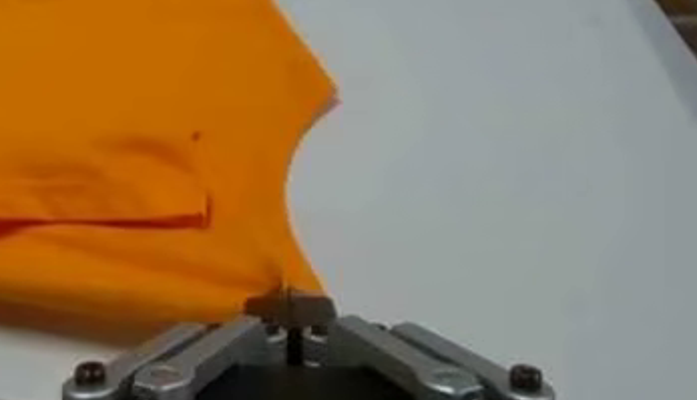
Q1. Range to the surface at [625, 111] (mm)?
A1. 399

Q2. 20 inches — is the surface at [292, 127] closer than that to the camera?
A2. Yes.

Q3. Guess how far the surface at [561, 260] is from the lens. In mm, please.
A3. 306

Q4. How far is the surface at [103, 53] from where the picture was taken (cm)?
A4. 37.5

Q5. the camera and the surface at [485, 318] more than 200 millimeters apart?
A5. Yes.

